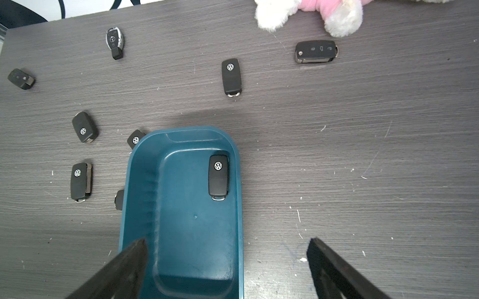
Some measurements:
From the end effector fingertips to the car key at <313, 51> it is 12.5 inches.
